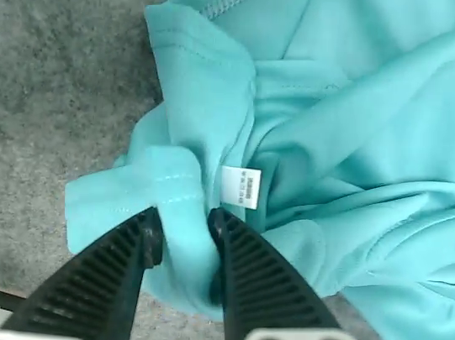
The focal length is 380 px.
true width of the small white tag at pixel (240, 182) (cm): 1.5
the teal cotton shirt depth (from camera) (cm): 16.1
